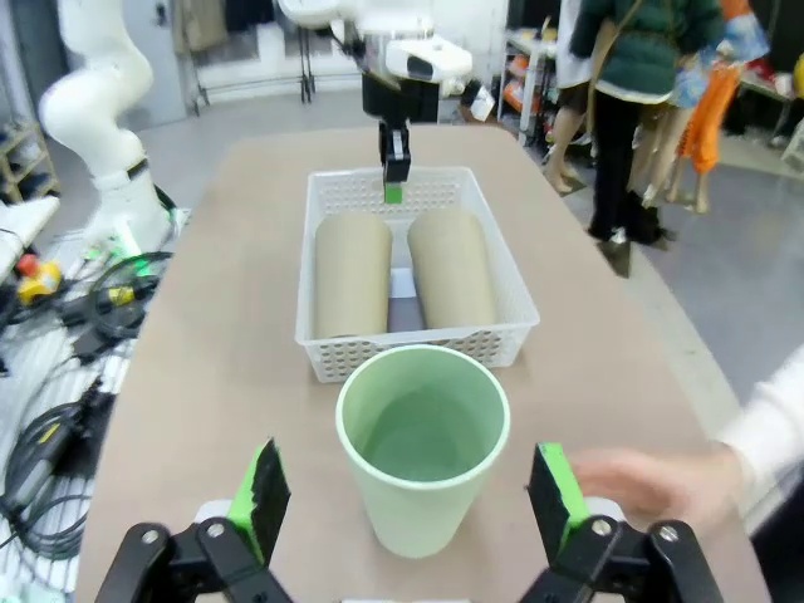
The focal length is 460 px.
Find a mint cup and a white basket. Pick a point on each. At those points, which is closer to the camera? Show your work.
Mint cup: pixel (422, 415), depth ~ 27.7 cm
White basket: pixel (431, 187), depth ~ 58.2 cm
Compare the depths: 27.7 < 58.2
Answer: mint cup
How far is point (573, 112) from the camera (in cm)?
199.6
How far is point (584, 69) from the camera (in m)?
1.701
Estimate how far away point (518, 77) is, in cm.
267.5
